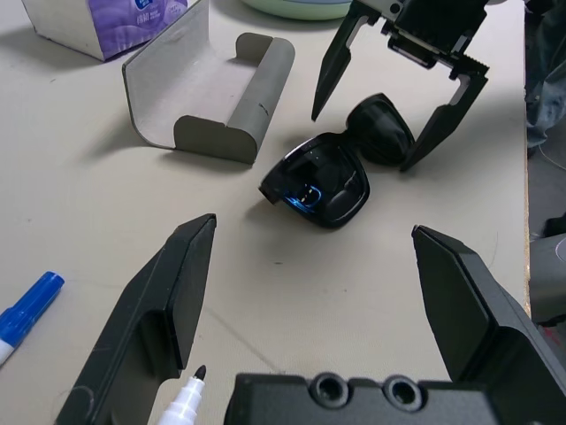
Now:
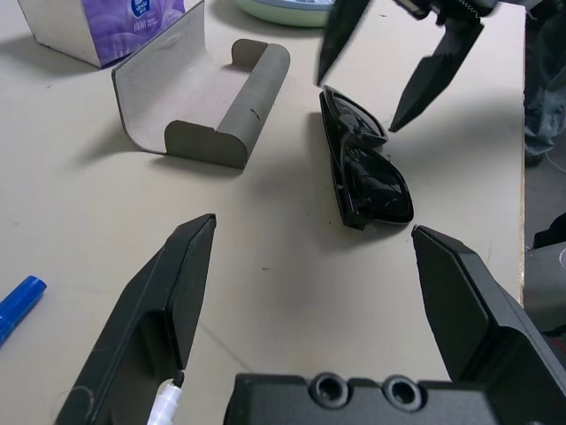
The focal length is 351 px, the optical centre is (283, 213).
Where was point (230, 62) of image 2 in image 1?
[234, 56]
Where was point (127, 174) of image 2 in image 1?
[137, 170]
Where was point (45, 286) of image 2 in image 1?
[63, 281]
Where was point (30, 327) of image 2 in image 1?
[49, 322]
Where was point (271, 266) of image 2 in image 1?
[285, 261]
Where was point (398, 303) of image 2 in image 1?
[409, 296]
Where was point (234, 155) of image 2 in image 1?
[244, 150]
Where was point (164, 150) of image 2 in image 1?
[172, 146]
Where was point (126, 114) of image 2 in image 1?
[134, 109]
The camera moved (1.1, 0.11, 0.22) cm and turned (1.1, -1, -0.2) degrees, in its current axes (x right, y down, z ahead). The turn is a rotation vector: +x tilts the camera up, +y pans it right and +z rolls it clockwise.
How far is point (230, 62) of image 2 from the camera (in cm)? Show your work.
Same point in image 1: (234, 56)
Lens distortion: small
Corrected for the turn = (234, 56) rotated by (-1.1, 1, 0.2) degrees = (241, 64)
Shift in x = 241 - 230 = 11 px
Pixels from centre = 241 - 283 = -42 px
Depth = (focal length · move right - pixels from centre · move ahead) / shift = (351 · 1.1 - (-42) · 0.22) / 11 = (386.1 - (-9.24)) / 11 = 395.34 / 11 = 35.9 cm
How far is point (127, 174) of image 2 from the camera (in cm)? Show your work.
Same point in image 1: (137, 170)
Lens distortion: small
Corrected for the turn = (137, 170) rotated by (-1.1, 1, 0.2) degrees = (145, 177)
Shift in x = 145 - 127 = 18 px
Pixels from centre = 145 - 283 = -138 px
Depth = (focal length · move right - pixels from centre · move ahead) / shift = (351 · 1.1 - (-138) · 0.22) / 18 = (386.1 - (-30.36)) / 18 = 416.46 / 18 = 23.1 cm
